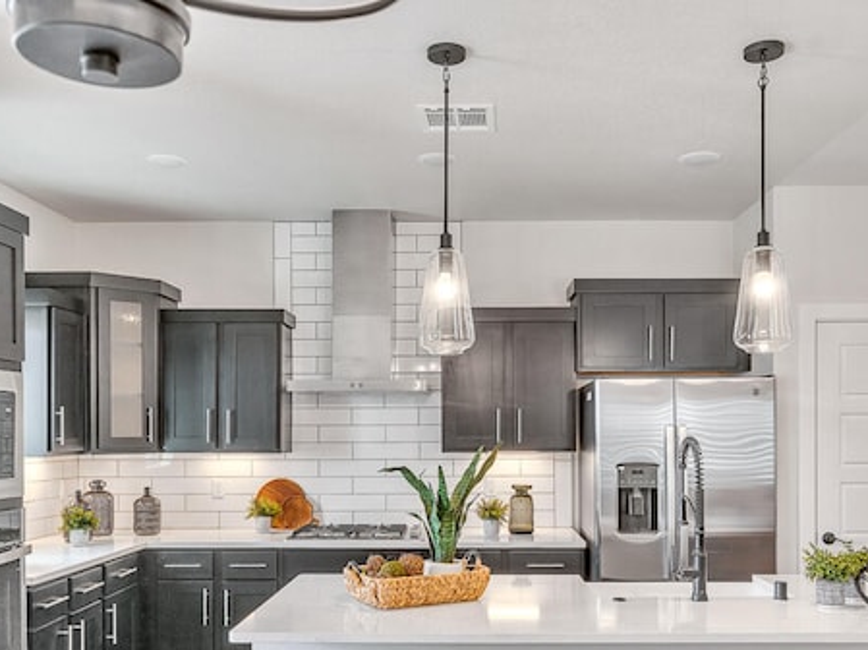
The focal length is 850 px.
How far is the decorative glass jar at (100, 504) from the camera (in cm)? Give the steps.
Opposite edges: (92, 479), (109, 535)
Real size: about 33.6 cm
Size in the image = sqrt((109 - 92)^2 + (535 - 479)^2) = 59 px
Distance = focal length * real size / size in the image = 850 * 33.6 / 59 = 484.1 cm
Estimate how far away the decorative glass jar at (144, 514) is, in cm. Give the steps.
Opposite edges: (146, 486), (146, 536)
Real size: about 29.7 cm
Size in the image = 536 - 486 = 50 px
Distance = focal length * real size / size in the image = 850 * 29.7 / 50 = 504.9 cm
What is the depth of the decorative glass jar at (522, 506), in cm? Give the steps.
Opposite edges: (521, 484), (521, 535)
Real size: about 29.9 cm
Size in the image = 535 - 484 = 51 px
Distance = focal length * real size / size in the image = 850 * 29.9 / 51 = 498.3 cm
